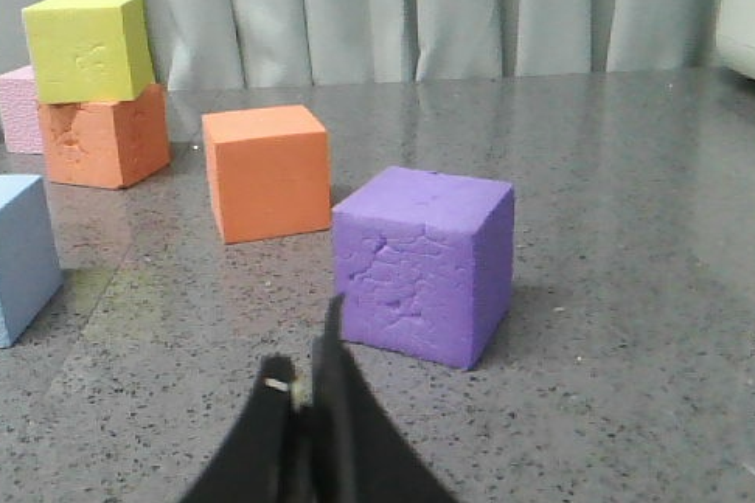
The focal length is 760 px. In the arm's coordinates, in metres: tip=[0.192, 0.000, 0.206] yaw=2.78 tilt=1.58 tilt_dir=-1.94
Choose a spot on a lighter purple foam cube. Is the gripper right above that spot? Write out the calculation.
Lighter purple foam cube: at (424, 261)
Spot straight below the gripper: below the picture
Offset right in the picture ≈ 0.040 m
Offset up in the picture ≈ 0.166 m
Picture right, in the arm's axes = (cos(yaw), sin(yaw)) = (cos(2.78), sin(2.78)) = (-0.935, 0.354)
Picture up, in the arm's axes = (-sin(yaw), cos(yaw)) = (-0.354, -0.935)
Move = offset right × picture right + offset up × picture up = 0.040 × (-0.935, 0.354) + 0.166 × (-0.354, -0.935) = (-0.096, -0.141) m
New position = tip + move = (0.192, 0.000) + (-0.096, -0.141) = (0.096, -0.141) m
Distance to move = √((-0.096)² + (-0.141)²) = 0.171 m
Lined up (within 0.02 m)? 0.171 ≥ 0.02, so no
